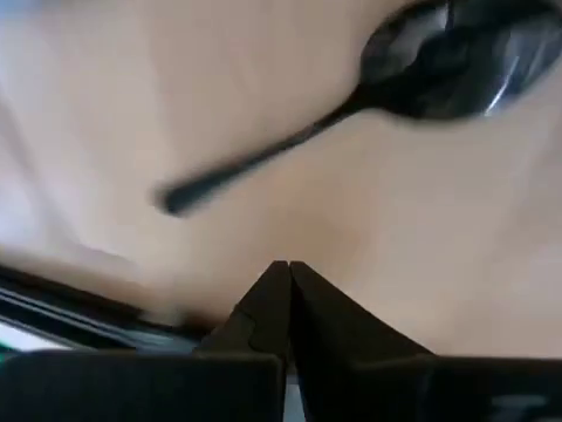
**point (68, 249) or point (134, 47) nearer to camera
Format: JSON**
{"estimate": "point (134, 47)"}

**camera to point (526, 131) distance pls
Report lengths in cm. Format: JSON**
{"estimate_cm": 13.2}

**Estimate the camera's range to point (389, 67). Report lengths in cm. Format: JSON**
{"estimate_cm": 12.9}

**Which is closest to the camera between point (356, 226) and point (153, 31)? Format: JSON**
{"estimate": "point (153, 31)"}

**What is the true 3D distance from point (526, 131) to point (153, 31) (cm)? Format: JSON**
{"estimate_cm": 13.8}

**Point (389, 67) to point (356, 226), how far (cm)? Format: JSON**
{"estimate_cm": 7.4}

**If I'm looking through this camera, how far away is point (129, 97) (cm)? Format: JSON**
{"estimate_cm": 16.7}

**How much is the distance from point (129, 97) to point (134, 47) (cm)? Format: JSON**
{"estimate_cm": 2.5}

